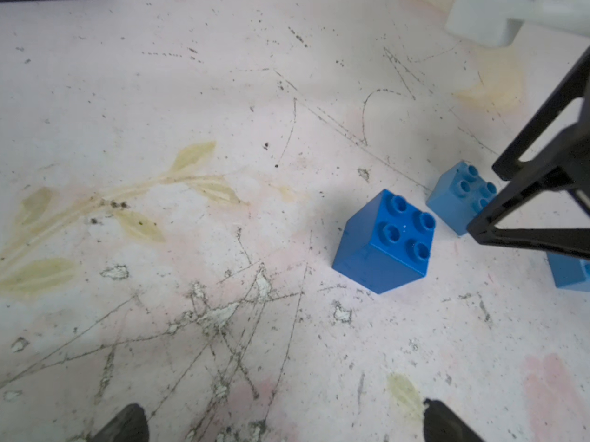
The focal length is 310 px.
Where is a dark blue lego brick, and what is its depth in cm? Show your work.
Position in the image: (382, 256)
Edge pixels: (364, 286), (411, 205)
Apparent span = sqrt((411 - 364)^2 + (286 - 205)^2) = 94 px
Actual span: about 4.7 cm
Depth = focal length * actual span / apparent span = 310 * 4.7 / 94 = 15.5 cm
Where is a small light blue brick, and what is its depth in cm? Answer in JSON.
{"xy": [584, 276], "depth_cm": 21.2}
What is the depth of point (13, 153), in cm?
14.2
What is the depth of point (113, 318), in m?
0.133
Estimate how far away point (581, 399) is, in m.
0.200
